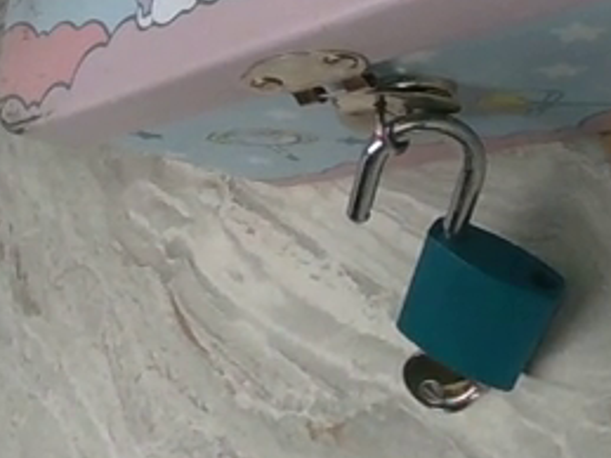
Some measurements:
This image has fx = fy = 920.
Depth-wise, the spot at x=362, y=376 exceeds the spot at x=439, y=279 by four centimetres.
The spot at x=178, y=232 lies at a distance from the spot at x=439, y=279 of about twelve centimetres.
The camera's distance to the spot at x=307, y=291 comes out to twenty-two centimetres.
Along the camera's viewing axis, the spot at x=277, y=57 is thirteen centimetres out.
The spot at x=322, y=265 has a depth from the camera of twenty-two centimetres.
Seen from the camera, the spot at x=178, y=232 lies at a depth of twenty-seven centimetres.
